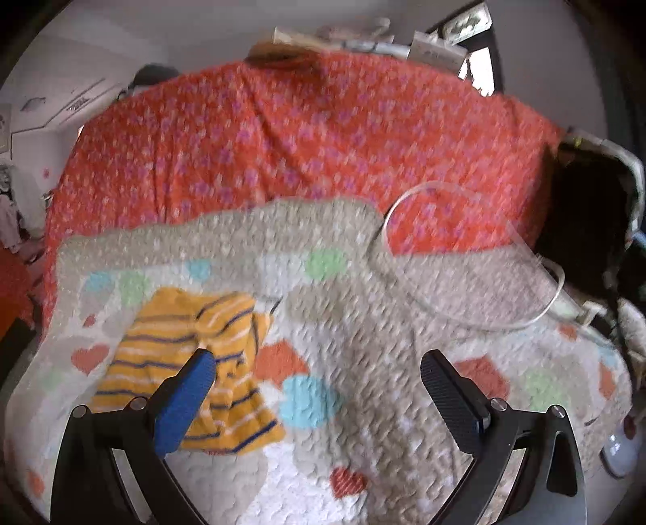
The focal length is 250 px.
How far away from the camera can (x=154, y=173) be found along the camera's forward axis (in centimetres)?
45.2

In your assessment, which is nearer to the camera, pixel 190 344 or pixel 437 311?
pixel 190 344

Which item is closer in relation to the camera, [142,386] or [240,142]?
[142,386]

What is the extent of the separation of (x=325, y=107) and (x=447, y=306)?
524 millimetres

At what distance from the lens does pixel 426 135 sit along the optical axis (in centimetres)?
52.5

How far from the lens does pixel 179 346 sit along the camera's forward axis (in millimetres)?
244

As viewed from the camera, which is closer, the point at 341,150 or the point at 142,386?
the point at 142,386

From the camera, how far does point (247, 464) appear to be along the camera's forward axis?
19.3cm

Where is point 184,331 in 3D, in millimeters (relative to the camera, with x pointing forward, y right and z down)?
(266, -164, 67)

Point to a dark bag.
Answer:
[582, 213]

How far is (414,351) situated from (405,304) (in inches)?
4.20

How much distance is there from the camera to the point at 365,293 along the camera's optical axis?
0.438 m

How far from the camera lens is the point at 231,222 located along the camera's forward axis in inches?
18.83

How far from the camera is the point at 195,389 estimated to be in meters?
0.089

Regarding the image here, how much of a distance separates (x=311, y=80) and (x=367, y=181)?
0.314m

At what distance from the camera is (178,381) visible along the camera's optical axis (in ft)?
0.270

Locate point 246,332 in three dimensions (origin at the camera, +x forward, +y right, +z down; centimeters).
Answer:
(30.6, -9.3, 7.2)

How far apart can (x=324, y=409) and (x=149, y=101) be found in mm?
803
